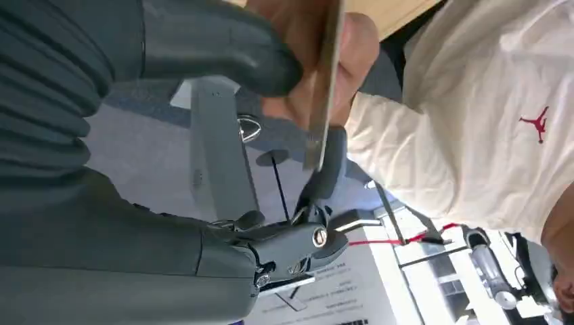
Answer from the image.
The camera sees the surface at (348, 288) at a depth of 4.86 meters.
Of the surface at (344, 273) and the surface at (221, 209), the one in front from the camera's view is the surface at (221, 209).
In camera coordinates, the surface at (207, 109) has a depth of 1.33 meters.
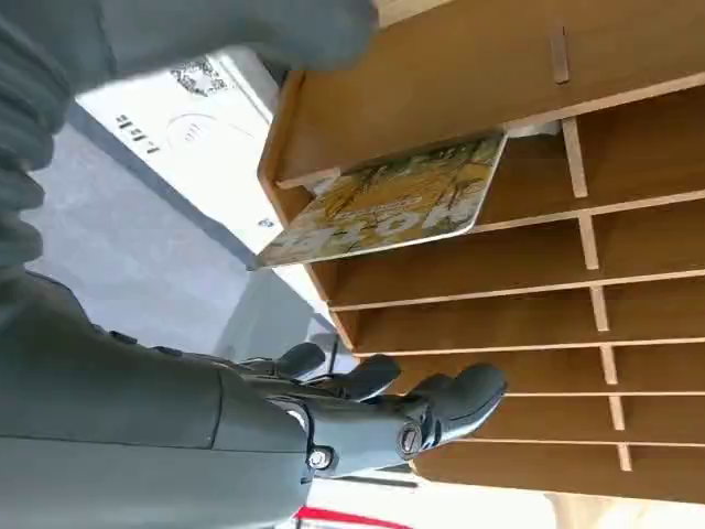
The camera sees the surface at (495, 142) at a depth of 0.13 meters.
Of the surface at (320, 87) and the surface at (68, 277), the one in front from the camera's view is the surface at (320, 87).
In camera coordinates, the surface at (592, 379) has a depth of 0.18 meters.
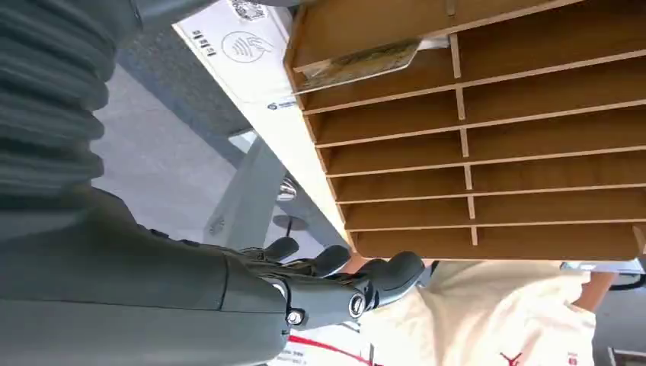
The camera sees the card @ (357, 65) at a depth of 0.18 meters.
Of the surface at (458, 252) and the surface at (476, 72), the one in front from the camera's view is the surface at (476, 72).
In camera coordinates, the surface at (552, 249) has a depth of 0.23 meters.
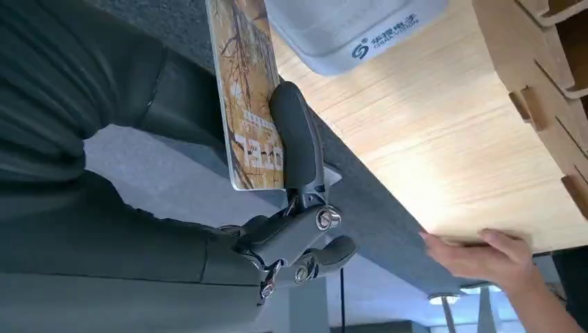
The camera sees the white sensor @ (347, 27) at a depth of 0.16 meters.
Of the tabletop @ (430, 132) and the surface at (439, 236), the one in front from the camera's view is the tabletop @ (430, 132).
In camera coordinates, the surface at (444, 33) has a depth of 0.19 meters.
